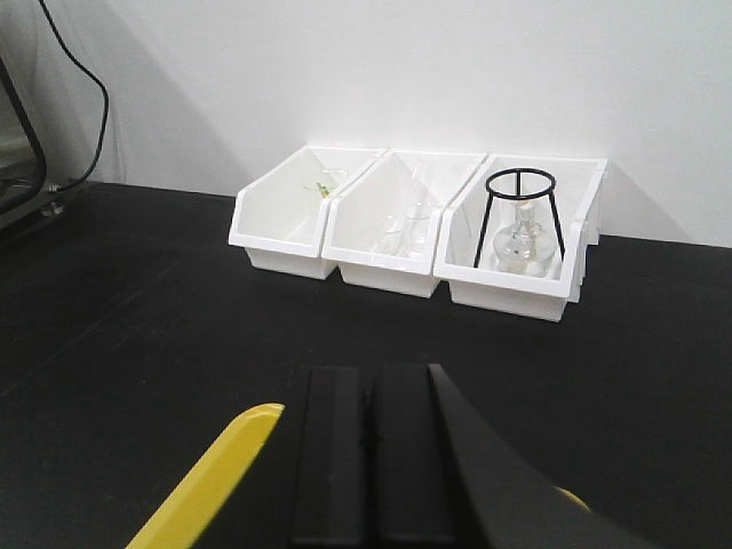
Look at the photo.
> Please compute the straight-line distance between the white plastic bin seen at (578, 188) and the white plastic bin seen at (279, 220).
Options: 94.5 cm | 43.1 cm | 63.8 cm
43.1 cm
